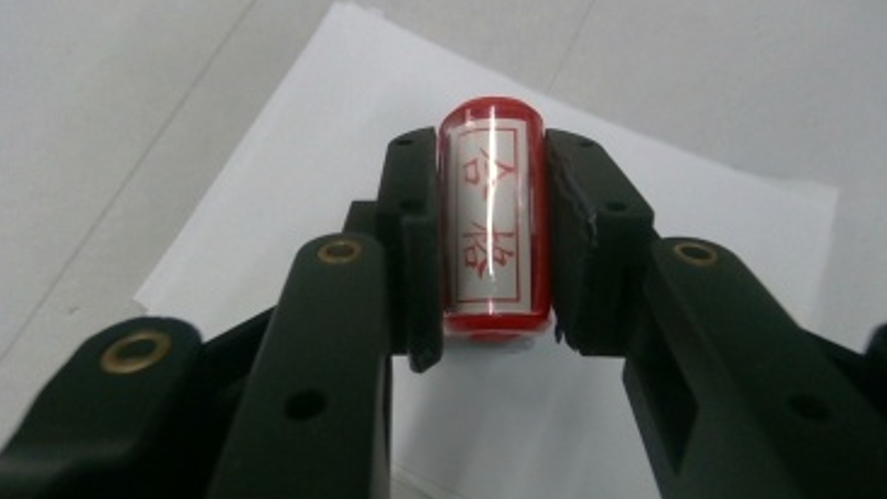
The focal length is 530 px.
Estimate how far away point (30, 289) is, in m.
0.134
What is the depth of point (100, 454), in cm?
4.8
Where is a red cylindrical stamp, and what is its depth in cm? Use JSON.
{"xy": [490, 226], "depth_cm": 10.4}
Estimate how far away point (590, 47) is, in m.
0.157
